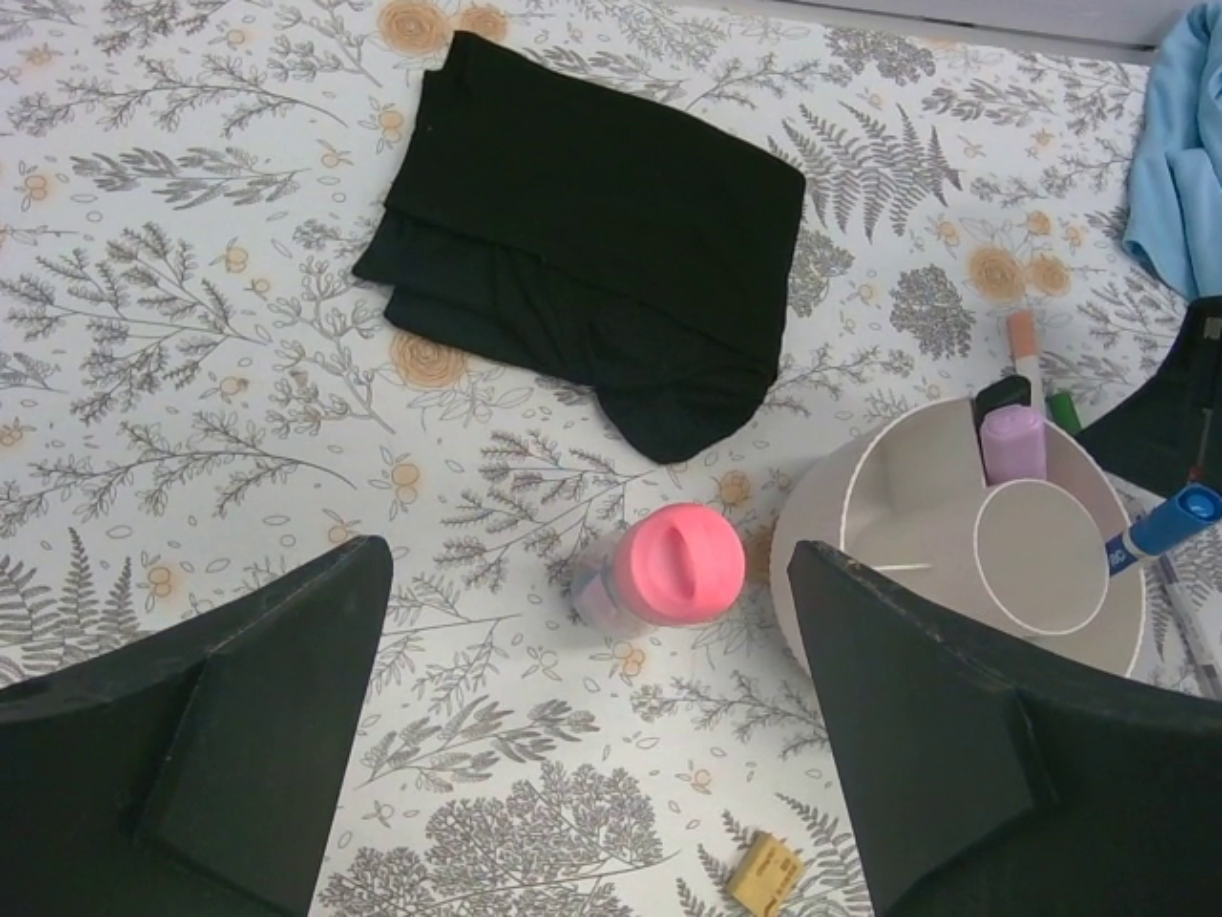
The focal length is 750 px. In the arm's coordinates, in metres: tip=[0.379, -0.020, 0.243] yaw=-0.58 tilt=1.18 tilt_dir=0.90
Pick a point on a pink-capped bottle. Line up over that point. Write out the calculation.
Pink-capped bottle: at (676, 568)
Spot straight below the gripper: (489, 635)
Error right in the image: about 0.051 m
Error up in the image: about 0.014 m
Image right, in the arm's axes = (cos(yaw), sin(yaw)) = (cos(-0.58), sin(-0.58)) = (0.836, -0.548)
Image up, in the arm's axes = (-sin(yaw), cos(yaw)) = (0.548, 0.836)
Move = error right * image right + error up * image up = 0.051 * (0.836, -0.548) + 0.014 * (0.548, 0.836) = (0.050, -0.016) m
New position = tip + move = (0.379, -0.020) + (0.050, -0.016) = (0.429, -0.036) m
Distance to move = sqrt(0.050^2 + (-0.016)^2) = 0.052 m
Lined up to begin with (within 0.02 m)? 0.052 >= 0.02, so no
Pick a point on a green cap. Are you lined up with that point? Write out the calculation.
Green cap: at (1066, 409)
Spot straight below the gripper: (489, 635)
Error right in the image: about 0.340 m
Error up in the image: about 0.140 m
Image right, in the arm's axes = (cos(yaw), sin(yaw)) = (cos(-0.58), sin(-0.58)) = (0.836, -0.548)
Image up, in the arm's axes = (-sin(yaw), cos(yaw)) = (0.548, 0.836)
Move = error right * image right + error up * image up = 0.340 * (0.836, -0.548) + 0.140 * (0.548, 0.836) = (0.361, -0.069) m
New position = tip + move = (0.379, -0.020) + (0.361, -0.069) = (0.740, -0.089) m
Distance to move = sqrt(0.361^2 + (-0.069)^2) = 0.368 m
Lined up (within 0.02 m)? 0.368 >= 0.02, so no
